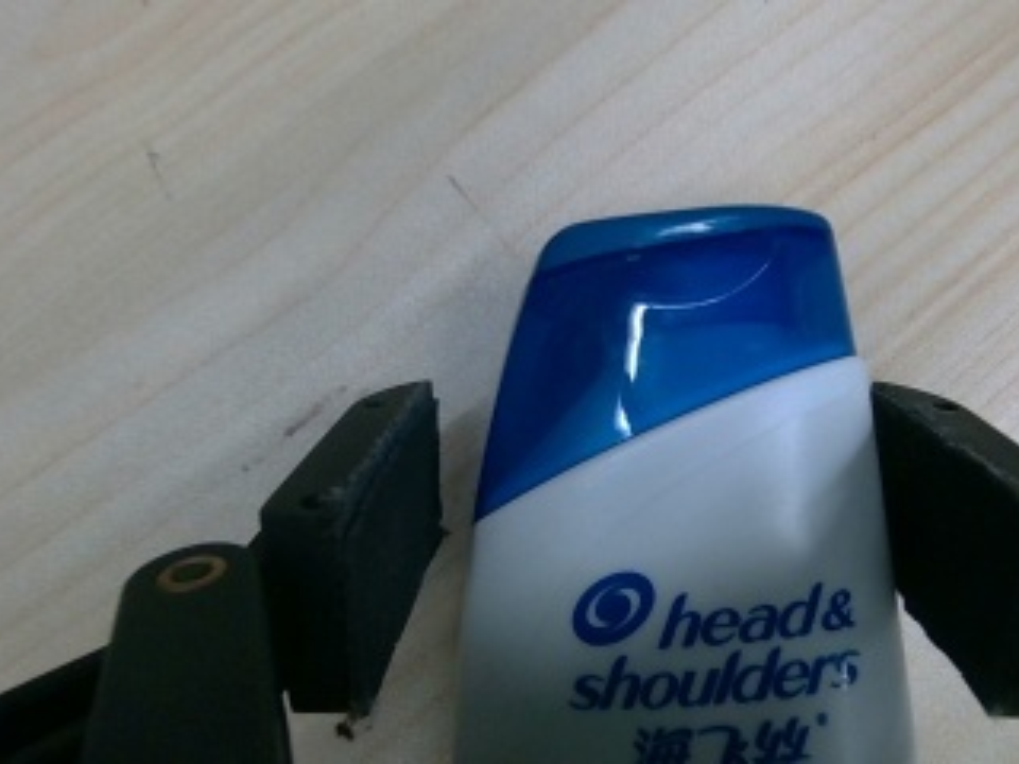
1. How wide do my fingers need to spread to hold the blue cap at x=679, y=326?
2.7 cm
2. Give me the longest visible dimension of the blue cap at x=679, y=326.
4.6 cm
3. Tell me the distance between the camera and the bottle at x=695, y=606.
7.7 cm
